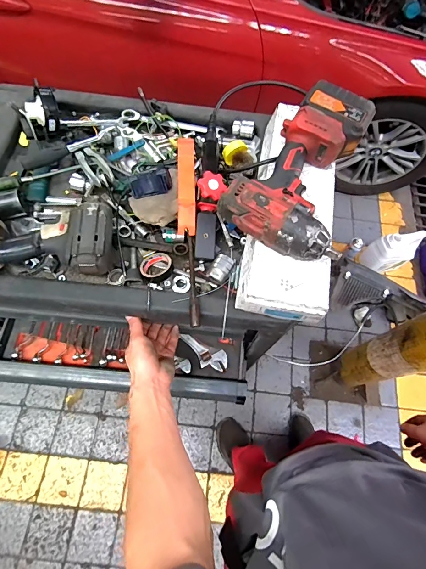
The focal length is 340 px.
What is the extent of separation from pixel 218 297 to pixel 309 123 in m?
0.322

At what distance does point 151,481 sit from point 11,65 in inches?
80.35

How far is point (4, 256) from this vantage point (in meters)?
0.538

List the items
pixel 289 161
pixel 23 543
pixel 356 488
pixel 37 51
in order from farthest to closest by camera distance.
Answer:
1. pixel 37 51
2. pixel 23 543
3. pixel 289 161
4. pixel 356 488

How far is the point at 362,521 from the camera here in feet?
1.171

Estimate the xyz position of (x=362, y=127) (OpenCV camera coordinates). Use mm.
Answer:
(242, -253, 511)

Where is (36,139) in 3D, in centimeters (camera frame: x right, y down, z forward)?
(-35.8, -29.7, 68.5)

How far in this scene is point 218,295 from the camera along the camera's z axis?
0.579 metres

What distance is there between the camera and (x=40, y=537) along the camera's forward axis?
1296 mm

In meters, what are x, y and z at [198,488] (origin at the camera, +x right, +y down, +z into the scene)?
(-0.017, 0.256, 0.449)

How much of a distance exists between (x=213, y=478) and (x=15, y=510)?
717 mm

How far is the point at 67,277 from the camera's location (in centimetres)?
60.2

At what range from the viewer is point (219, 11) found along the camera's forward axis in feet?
3.630

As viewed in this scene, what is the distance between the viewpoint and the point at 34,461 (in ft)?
4.490

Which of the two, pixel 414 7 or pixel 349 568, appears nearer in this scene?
pixel 349 568

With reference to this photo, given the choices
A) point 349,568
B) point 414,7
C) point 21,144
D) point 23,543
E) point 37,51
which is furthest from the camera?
point 37,51

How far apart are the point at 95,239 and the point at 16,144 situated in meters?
0.346

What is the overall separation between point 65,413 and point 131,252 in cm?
108.6

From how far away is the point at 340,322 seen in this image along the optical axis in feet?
5.070

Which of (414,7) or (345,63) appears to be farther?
(345,63)

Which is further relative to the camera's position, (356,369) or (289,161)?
(356,369)

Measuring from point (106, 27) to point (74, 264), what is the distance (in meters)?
1.546

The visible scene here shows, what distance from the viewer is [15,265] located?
23.24 inches
